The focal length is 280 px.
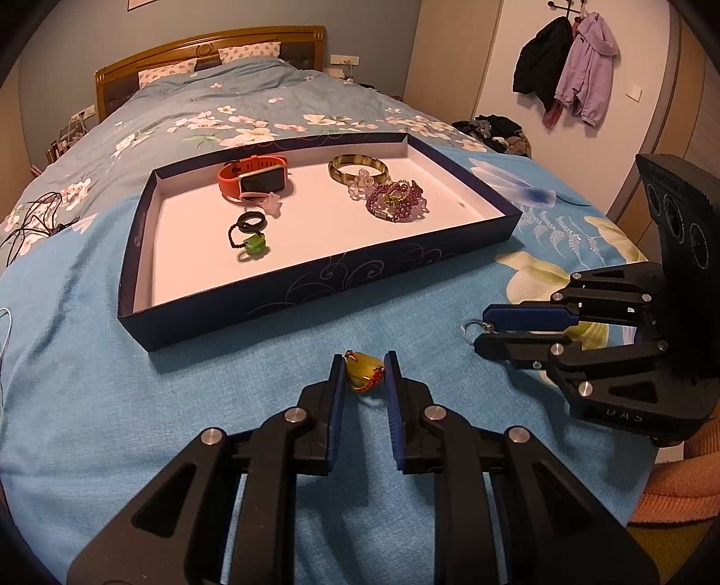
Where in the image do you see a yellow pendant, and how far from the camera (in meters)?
[365,376], 0.121 meters

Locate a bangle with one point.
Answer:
[358,169]

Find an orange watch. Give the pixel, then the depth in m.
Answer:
[254,180], 0.204 m

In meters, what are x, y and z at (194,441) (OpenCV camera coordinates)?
(-0.049, 0.044, 0.061)

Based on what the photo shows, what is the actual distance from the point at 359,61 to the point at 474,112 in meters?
1.074

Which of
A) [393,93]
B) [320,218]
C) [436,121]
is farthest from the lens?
[393,93]

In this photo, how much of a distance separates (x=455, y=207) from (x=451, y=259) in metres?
0.083

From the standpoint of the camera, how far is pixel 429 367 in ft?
0.460

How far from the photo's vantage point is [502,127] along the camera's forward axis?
1.323 m

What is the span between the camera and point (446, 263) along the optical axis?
0.196 meters

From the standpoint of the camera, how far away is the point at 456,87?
1635 millimetres

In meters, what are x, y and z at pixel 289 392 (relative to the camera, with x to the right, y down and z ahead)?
(-0.035, 0.048, 0.122)

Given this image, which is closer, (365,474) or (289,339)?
(365,474)

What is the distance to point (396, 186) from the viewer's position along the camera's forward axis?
23.7 cm

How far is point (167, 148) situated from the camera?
1.239 feet

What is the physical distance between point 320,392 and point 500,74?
211.1 centimetres

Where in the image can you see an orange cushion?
(675, 486)

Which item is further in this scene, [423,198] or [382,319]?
[423,198]

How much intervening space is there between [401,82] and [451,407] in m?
2.833

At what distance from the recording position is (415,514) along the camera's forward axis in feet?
0.293

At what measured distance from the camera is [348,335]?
0.147 metres

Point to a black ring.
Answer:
(252, 222)

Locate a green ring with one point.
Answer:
(252,245)
